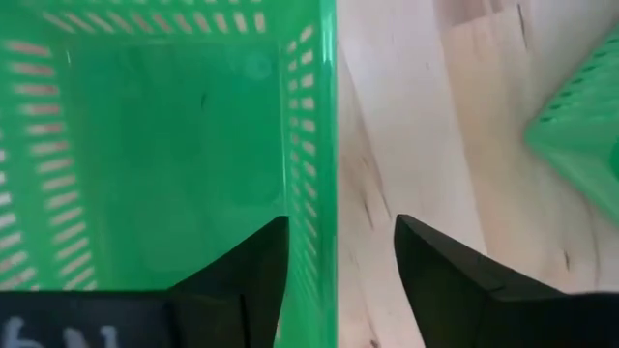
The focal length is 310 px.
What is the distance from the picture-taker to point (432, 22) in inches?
5.72

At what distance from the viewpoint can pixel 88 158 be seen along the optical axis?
13.3 centimetres

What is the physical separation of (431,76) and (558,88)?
6.9cm

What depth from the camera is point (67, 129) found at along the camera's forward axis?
0.129m

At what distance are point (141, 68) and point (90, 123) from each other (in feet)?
0.105

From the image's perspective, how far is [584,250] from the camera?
0.183m

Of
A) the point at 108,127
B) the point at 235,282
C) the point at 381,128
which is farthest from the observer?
the point at 381,128

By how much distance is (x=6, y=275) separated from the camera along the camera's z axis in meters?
0.112

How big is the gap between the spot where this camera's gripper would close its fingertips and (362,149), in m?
0.057

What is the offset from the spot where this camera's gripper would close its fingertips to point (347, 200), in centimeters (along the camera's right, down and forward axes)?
(0.9, -0.6, 5.0)

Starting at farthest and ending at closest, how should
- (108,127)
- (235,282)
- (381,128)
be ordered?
(381,128) → (108,127) → (235,282)

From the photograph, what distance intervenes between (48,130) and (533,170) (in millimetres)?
229

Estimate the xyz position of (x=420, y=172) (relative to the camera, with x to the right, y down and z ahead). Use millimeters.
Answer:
(57, -2, 161)

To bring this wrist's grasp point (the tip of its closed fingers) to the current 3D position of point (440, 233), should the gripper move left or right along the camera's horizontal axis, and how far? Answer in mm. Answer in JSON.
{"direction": "right", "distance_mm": 26}

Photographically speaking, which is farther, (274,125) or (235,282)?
(274,125)

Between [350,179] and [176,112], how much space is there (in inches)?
3.40

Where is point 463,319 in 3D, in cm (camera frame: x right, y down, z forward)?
(3.2, 3.0, 6.5)

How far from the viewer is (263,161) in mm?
145

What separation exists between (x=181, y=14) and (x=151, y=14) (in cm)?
1.2

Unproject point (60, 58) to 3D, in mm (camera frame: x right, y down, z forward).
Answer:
(-100, -47, 124)

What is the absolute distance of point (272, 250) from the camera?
0.079 meters

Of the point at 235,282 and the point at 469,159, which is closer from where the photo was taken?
the point at 235,282

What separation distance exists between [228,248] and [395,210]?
8.7 cm

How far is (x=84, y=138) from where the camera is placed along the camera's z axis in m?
0.132

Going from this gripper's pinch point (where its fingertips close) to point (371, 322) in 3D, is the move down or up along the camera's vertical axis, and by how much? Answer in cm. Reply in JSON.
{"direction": "down", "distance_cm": 6.5}

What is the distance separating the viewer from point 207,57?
0.433ft

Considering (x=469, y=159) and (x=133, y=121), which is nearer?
(x=133, y=121)
